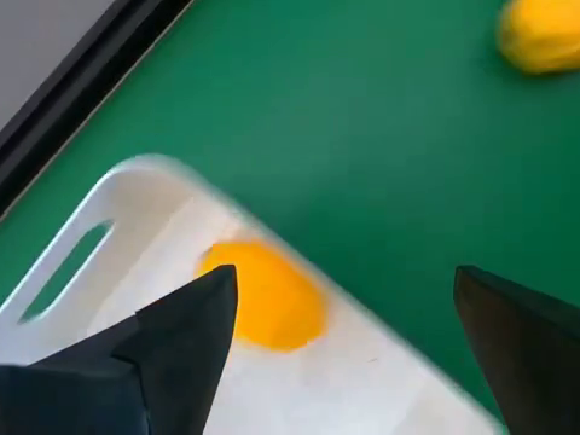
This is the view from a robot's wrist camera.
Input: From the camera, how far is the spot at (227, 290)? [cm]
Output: 9.7
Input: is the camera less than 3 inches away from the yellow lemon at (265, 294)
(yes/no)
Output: No.
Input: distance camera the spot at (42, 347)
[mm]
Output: 196
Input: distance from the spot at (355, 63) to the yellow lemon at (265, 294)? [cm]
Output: 14.2
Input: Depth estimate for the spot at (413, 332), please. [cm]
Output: 22.4
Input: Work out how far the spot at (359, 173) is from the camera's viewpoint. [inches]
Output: 8.9
